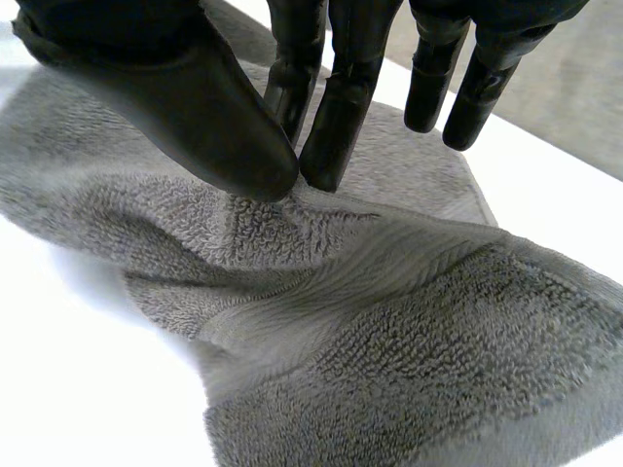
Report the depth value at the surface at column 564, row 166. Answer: 0.588m
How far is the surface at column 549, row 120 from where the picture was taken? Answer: 0.643m
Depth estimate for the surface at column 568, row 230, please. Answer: 0.476m
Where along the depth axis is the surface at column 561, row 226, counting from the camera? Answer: 0.479m
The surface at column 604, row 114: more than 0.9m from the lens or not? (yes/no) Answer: no
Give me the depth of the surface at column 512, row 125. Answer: 0.673m
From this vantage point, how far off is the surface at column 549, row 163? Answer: 0.587m
